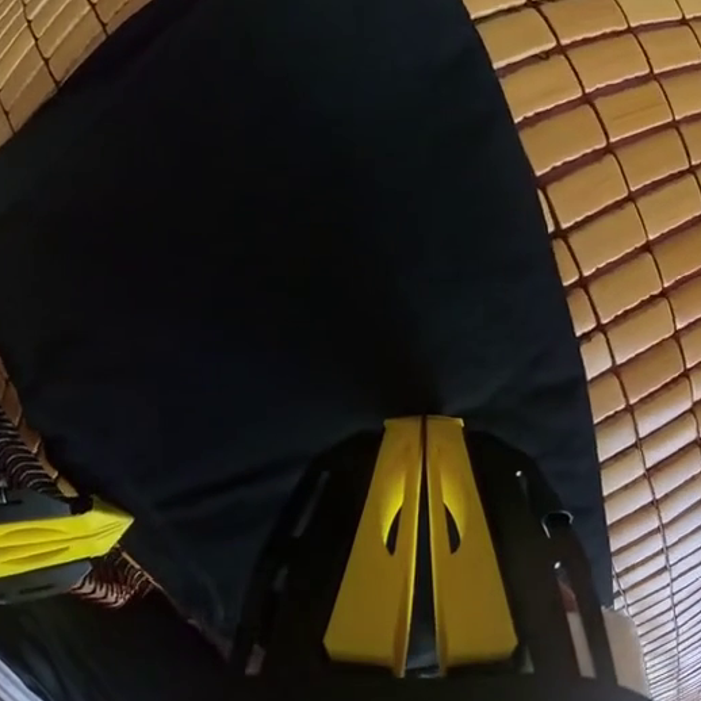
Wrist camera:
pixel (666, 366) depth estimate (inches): 5
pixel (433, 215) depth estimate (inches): 5
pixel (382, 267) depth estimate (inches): 5
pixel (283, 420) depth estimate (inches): 6
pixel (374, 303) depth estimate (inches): 5
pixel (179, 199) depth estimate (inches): 5
